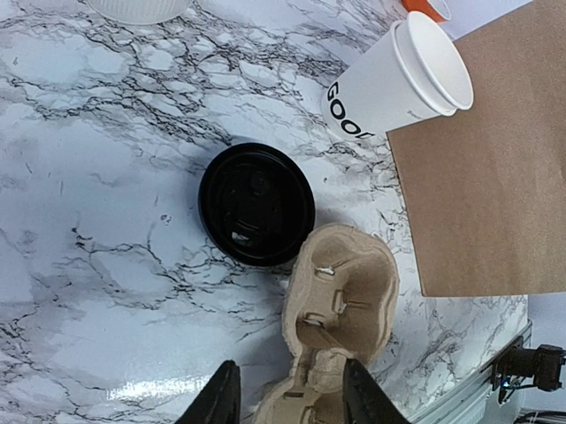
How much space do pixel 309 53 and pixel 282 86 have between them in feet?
0.21

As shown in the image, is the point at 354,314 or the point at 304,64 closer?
the point at 354,314

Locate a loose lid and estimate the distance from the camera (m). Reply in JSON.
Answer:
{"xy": [256, 204], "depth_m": 0.225}

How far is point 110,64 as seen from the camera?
18.2cm

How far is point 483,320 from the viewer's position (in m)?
0.41

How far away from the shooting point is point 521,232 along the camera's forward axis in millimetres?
217

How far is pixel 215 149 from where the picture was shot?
219 mm

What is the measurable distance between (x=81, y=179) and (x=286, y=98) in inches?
7.36

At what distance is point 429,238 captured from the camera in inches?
12.01

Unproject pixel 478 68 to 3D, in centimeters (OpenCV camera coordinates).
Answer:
(17.9, -14.0, 21.7)

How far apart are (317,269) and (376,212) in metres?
0.10

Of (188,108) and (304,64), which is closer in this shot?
(188,108)

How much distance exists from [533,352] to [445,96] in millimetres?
584

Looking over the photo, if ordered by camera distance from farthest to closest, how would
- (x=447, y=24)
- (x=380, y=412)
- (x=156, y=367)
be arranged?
(x=447, y=24) > (x=156, y=367) > (x=380, y=412)

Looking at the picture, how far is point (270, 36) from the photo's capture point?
26.3 centimetres

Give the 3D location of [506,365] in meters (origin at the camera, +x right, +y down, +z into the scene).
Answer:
(0.440, 0.298, 0.441)

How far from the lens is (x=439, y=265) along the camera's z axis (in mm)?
298

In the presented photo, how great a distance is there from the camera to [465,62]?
22.6 cm
